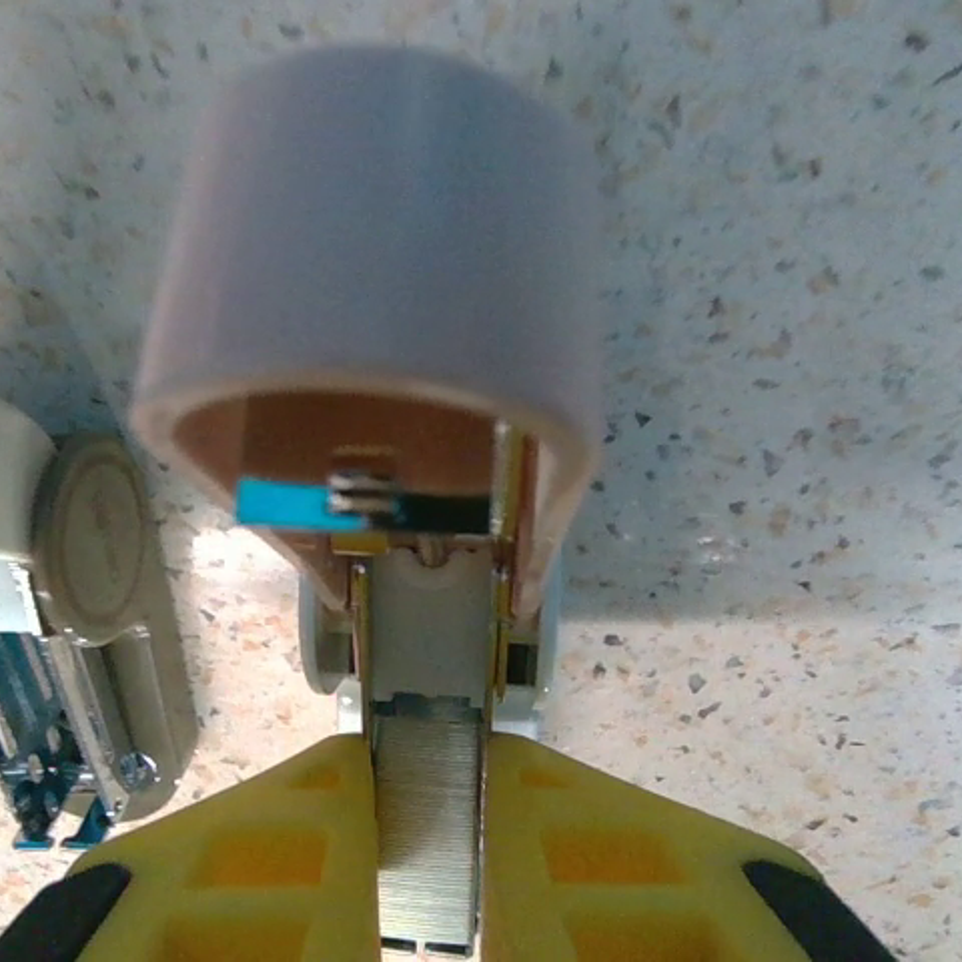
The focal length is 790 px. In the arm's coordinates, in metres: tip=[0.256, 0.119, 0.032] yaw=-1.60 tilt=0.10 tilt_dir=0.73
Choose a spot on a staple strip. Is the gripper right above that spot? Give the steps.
Staple strip: pixel (427, 804)
Where the gripper would land: (431, 780)
Error right in the picture: about 0.000 m
Error up in the picture: about -0.002 m
Picture right, in the arm's axes = (cos(yaw), sin(yaw)) = (cos(-1.60), sin(-1.60)) = (-0.029, -1.000)
Picture up, in the arm's axes = (-sin(yaw), cos(yaw)) = (1.000, -0.029)
Move = error right * picture right + error up * picture up = 0.000 * (-0.029, -1.000) + (-0.002) * (1.000, -0.029) = (-0.002, 0.000) m
Target = tip + move = (0.256, 0.119) + (-0.002, 0.000) = (0.254, 0.119) m
Length of the move = sqrt((-0.002)^2 + 0.000^2) = 0.002 m
Lined up (within 0.02 m)? 0.002 < 0.02, so yes
